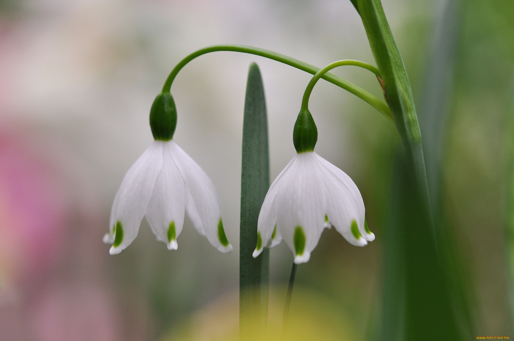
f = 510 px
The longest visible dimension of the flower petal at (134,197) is 18 millimetres.
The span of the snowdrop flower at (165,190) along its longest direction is 24 millimetres.
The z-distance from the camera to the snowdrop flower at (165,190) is 78 millimetres.
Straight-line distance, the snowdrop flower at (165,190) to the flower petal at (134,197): 5 millimetres.
